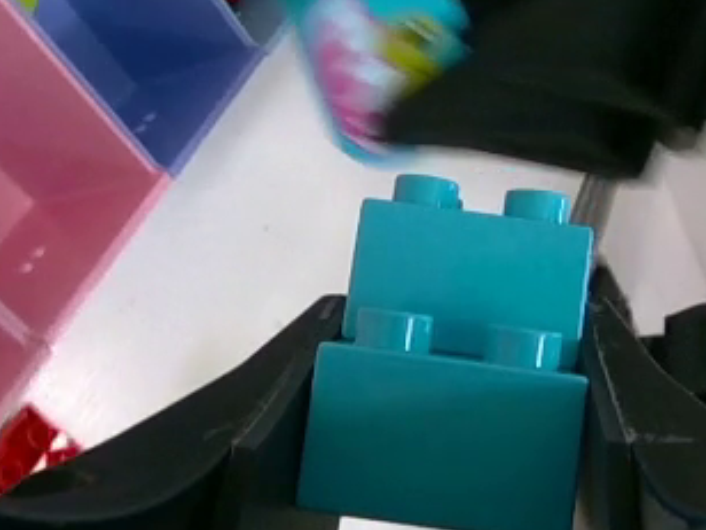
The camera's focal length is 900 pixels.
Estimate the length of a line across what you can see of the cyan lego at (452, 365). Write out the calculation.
Actual size ≈ 4.1 cm
Endpoints: (432, 525), (473, 213)
Size in pixels = √((473 - 432)² + (525 - 213)²) = 315 px
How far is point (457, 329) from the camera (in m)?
0.118
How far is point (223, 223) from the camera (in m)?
0.432
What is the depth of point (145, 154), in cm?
31.3
